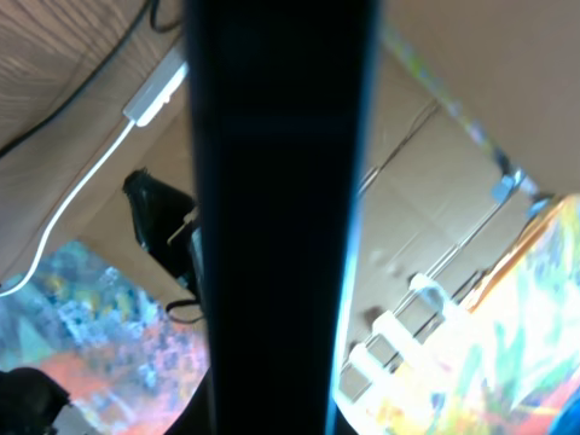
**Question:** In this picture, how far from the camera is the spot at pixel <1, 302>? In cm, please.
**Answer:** 93.0 centimeters

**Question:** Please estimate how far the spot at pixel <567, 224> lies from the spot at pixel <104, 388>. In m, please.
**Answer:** 1.317 meters

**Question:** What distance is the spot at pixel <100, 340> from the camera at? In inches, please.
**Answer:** 39.1 inches

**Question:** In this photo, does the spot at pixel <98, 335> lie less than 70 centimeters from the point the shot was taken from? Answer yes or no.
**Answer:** No

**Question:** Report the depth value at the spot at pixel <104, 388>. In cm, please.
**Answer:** 101.9 centimeters

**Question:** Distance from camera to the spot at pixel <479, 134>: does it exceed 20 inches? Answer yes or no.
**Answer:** Yes

